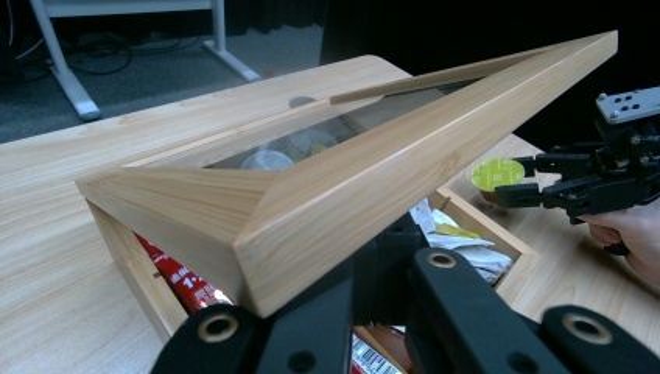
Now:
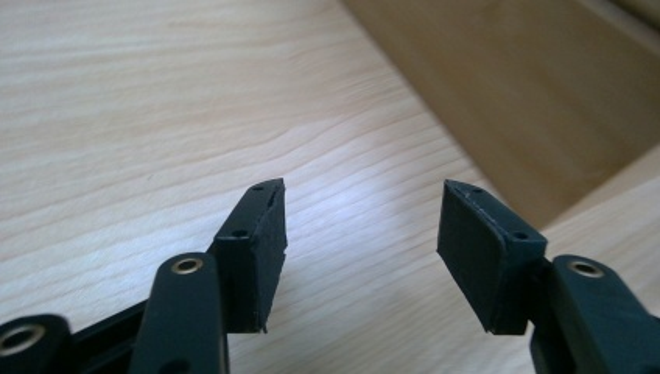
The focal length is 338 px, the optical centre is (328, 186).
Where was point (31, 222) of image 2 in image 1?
out of view
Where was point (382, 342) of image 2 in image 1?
out of view
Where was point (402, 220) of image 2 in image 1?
out of view
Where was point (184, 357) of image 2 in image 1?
on the gripper
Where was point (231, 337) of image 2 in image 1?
out of view
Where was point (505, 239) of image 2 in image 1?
on the gripper
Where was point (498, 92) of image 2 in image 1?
out of view
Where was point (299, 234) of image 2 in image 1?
out of view
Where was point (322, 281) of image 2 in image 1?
out of view
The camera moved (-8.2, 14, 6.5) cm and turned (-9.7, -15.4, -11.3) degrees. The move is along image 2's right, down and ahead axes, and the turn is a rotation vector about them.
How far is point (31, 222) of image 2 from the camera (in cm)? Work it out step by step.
Same point in image 1: out of view, so can't triangulate
Depth by eye ~ 11.7 cm
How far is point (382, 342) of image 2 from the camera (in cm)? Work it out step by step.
Same point in image 1: out of view, so can't triangulate
Depth by eye ~ 10.8 cm
